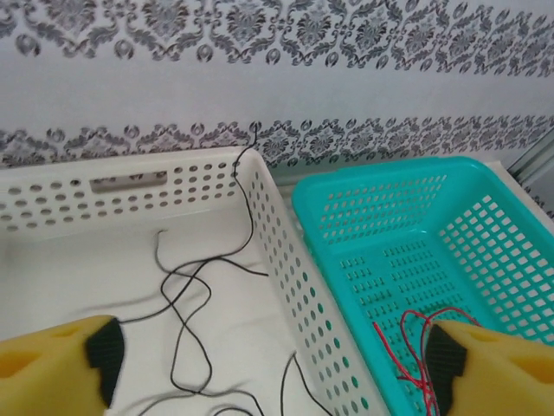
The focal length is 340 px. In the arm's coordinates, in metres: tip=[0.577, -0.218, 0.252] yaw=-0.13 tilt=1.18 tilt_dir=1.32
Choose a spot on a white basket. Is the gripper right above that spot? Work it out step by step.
White basket: pixel (52, 204)
Where the gripper would land: below the picture
Gap right in the picture ≈ -0.152 m
Gap up in the picture ≈ 0.162 m
Picture right, in the arm's axes = (cos(yaw), sin(yaw)) = (cos(-0.13), sin(-0.13)) = (0.992, -0.130)
Picture up, in the arm's axes = (-sin(yaw), cos(yaw)) = (0.130, 0.992)
Move = gap right · picture right + gap up · picture up = -0.152 · (0.992, -0.130) + 0.162 · (0.130, 0.992) = (-0.130, 0.180) m
Target = tip + move = (0.577, -0.218) + (-0.130, 0.180) = (0.447, -0.038) m
Length of the move = √((-0.130)² + 0.180²) = 0.222 m
Lined up (within 0.02 m)? 0.222 ≥ 0.02, so no
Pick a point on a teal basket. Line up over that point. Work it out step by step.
Teal basket: pixel (489, 235)
Where the gripper would land: below the picture
Gap right in the picture ≈ 0.296 m
Gap up in the picture ≈ 0.196 m
Picture right, in the arm's axes = (cos(yaw), sin(yaw)) = (cos(-0.13), sin(-0.13)) = (0.992, -0.130)
Picture up, in the arm's axes = (-sin(yaw), cos(yaw)) = (0.130, 0.992)
Move = gap right · picture right + gap up · picture up = 0.296 · (0.992, -0.130) + 0.196 · (0.130, 0.992) = (0.319, 0.156) m
Target = tip + move = (0.577, -0.218) + (0.319, 0.156) = (0.896, -0.062) m
Length of the move = √(0.319² + 0.156²) = 0.355 m
Lined up before the move (within 0.02 m)? 0.355 ≥ 0.02, so no
